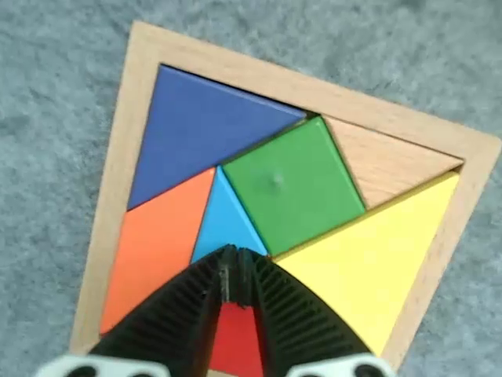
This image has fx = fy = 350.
Query: Move the yellow triangle at [369, 250], not the camera: which way, horizontally, gets it centred in the image?
Result: left
Query: To reach the square wooden tray at [118, 150], does the blue triangle at [195, 129] need to go left or right, judging by the image?
Result: left
Query: in this photo, which way does the small light-blue triangle at [223, 223] have to slide to end up at the square wooden tray at [118, 150]: right or left?
Result: left
Query: Which horizontal direction in the frame leads the blue triangle at [195, 129] to the green square?
Result: right
Query: To bring the blue triangle at [195, 129] over to the yellow triangle at [369, 250], does the robot need to move it down or up in the image?
Result: down
Query: At a 20 millimetres opening, is the green square too wide for the gripper fingers?
Result: yep
Query: Up or down: where is the yellow triangle at [369, 250] in the image relative to the green square?
Result: down
